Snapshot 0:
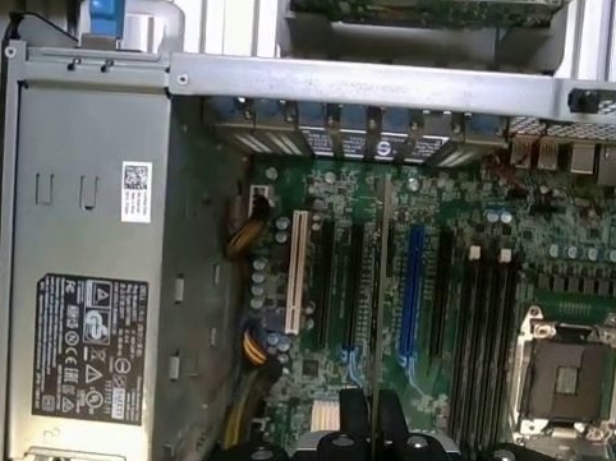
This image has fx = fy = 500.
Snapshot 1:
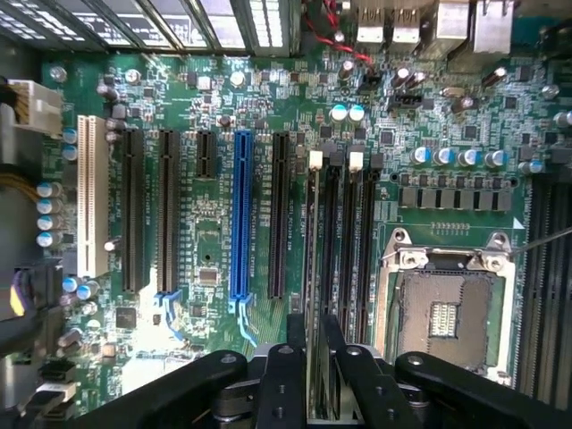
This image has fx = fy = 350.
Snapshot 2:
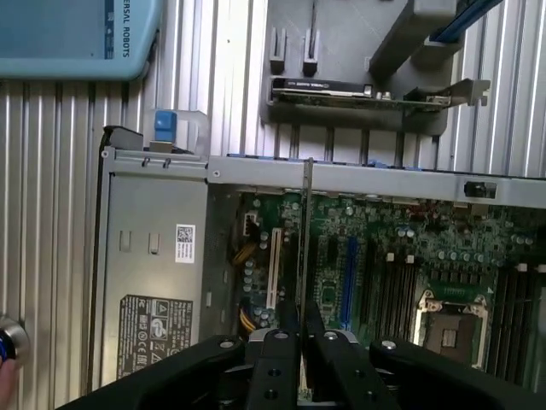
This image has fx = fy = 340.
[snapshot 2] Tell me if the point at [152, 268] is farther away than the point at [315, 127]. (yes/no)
no
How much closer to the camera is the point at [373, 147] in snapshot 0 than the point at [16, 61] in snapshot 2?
5.7 cm
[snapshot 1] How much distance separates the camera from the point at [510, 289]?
roughly 19.5 cm
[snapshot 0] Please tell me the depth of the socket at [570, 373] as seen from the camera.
roughly 34.1 cm
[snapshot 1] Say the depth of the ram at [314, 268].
roughly 19.4 cm
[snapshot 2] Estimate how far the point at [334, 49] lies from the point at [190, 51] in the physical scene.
roughly 16.2 cm
